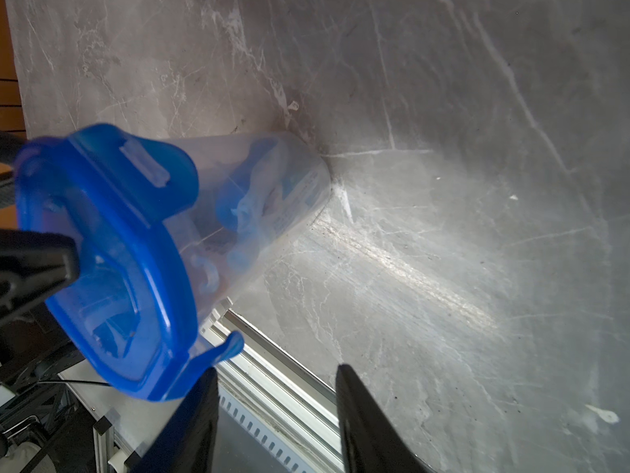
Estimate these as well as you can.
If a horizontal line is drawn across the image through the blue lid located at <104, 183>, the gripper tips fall below it.
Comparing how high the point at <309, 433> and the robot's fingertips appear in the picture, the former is lower.
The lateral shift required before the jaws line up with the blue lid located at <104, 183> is 1.7 inches to the left.
